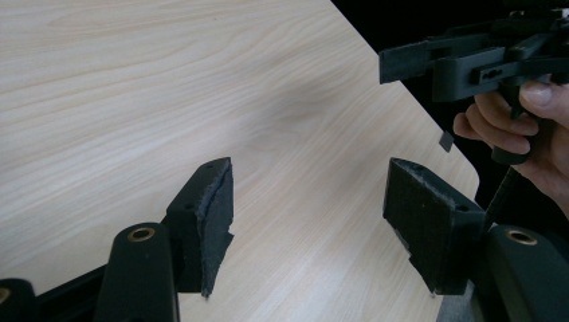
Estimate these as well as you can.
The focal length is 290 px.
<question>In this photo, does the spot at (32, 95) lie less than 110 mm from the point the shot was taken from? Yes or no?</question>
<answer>No.</answer>
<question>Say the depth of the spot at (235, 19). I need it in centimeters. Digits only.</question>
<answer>34.2</answer>
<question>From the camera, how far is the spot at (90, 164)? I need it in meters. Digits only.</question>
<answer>0.199</answer>
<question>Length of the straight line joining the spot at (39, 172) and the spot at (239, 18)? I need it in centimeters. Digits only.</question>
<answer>26.3</answer>
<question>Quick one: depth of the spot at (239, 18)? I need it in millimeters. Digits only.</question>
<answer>347</answer>
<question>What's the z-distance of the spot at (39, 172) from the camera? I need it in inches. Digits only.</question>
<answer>7.2</answer>
